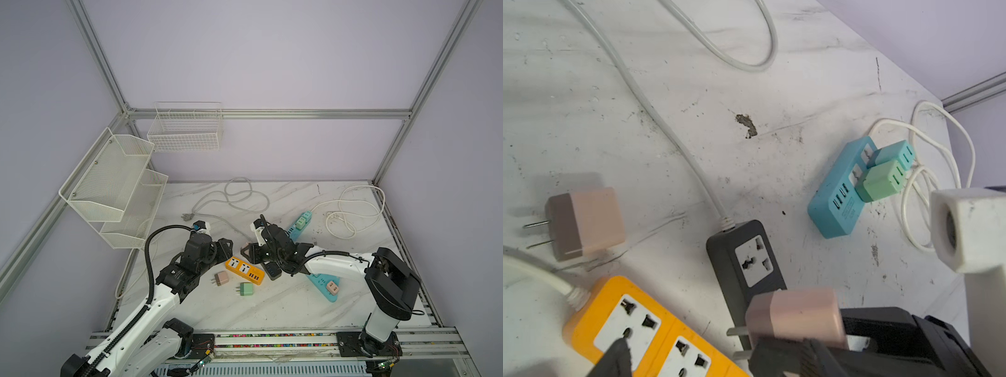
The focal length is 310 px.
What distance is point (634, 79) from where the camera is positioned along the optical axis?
0.28 meters

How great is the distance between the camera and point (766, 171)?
363mm

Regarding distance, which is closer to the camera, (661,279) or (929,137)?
(661,279)

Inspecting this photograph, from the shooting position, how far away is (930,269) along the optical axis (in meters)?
0.56

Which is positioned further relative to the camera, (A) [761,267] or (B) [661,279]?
(A) [761,267]

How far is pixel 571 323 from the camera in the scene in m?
0.20

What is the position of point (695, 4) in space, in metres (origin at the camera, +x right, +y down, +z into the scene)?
(-0.070, -0.201, 0.352)

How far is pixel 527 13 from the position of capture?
0.23 meters

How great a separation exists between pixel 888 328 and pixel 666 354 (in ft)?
0.47

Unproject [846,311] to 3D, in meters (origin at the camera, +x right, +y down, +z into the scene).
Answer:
(0.052, 0.066, 0.189)

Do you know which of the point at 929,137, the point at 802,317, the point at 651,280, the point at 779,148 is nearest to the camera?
the point at 802,317

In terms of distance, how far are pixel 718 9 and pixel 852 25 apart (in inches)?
13.61

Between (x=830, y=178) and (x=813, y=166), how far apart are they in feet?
0.09

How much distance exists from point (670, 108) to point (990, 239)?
258mm

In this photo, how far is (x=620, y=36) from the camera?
28.0cm

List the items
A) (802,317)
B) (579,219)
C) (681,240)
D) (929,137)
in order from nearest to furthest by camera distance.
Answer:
(802,317) → (579,219) → (681,240) → (929,137)

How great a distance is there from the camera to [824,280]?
382 mm

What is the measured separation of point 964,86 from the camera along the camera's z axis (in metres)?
0.79

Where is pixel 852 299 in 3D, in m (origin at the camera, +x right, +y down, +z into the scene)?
(0.118, 0.129, 0.407)

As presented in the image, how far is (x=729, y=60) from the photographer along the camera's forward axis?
0.36m

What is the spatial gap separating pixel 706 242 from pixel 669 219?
0.04 metres

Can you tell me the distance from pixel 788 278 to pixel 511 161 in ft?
0.90
